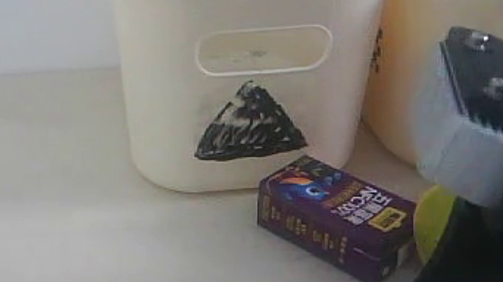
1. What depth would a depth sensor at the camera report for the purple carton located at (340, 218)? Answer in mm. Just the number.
401
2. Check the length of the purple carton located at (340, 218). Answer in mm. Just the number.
92
